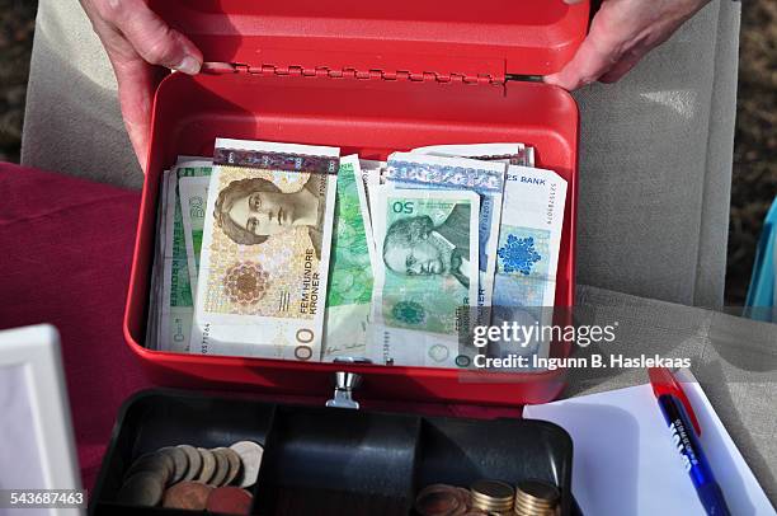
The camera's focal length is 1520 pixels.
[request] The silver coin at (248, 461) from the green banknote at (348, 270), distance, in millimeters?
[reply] 183 mm.
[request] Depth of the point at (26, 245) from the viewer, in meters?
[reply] 0.984 m.
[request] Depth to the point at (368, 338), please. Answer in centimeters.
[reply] 95.2 cm.
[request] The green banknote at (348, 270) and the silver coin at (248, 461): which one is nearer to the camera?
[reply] The silver coin.
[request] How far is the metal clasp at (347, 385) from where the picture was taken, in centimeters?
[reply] 86.7 cm.
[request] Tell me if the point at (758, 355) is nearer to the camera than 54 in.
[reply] Yes.
